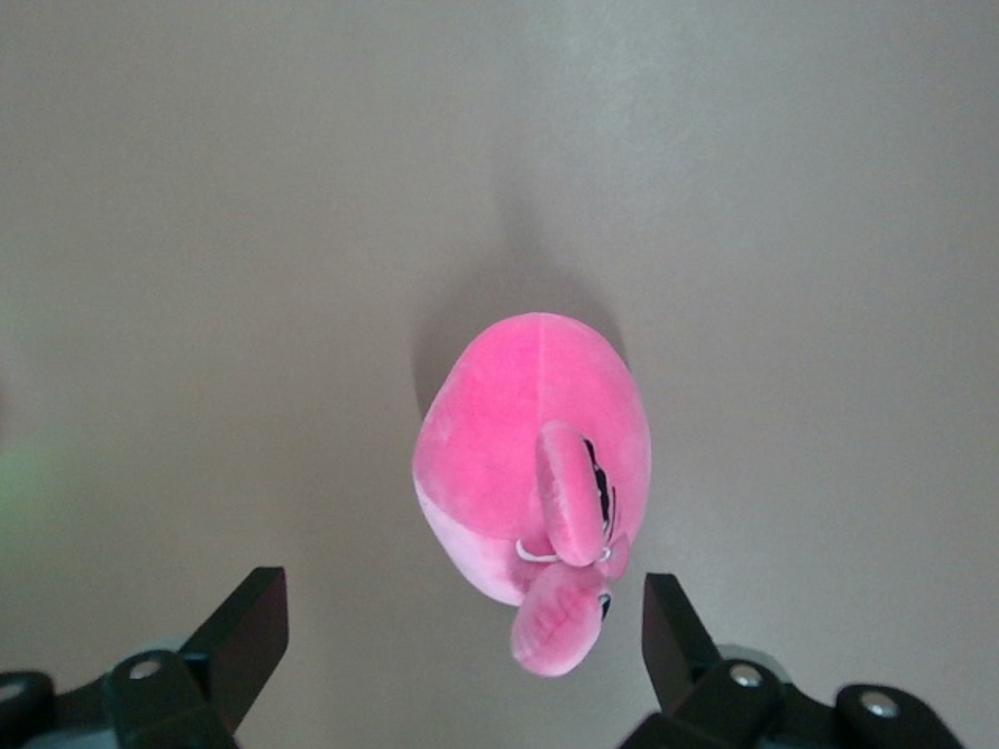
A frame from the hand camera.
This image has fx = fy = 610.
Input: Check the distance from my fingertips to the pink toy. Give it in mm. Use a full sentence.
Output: Measured at the fingertips, my distance to the pink toy is 126 mm.
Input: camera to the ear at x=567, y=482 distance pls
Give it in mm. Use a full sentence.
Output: Along the camera's viewing axis, the ear at x=567, y=482 is 256 mm out.
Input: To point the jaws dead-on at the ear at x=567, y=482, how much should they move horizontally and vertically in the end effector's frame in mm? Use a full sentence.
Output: To face the ear at x=567, y=482 head-on, the hand should translate 37 mm right and 11 mm up.
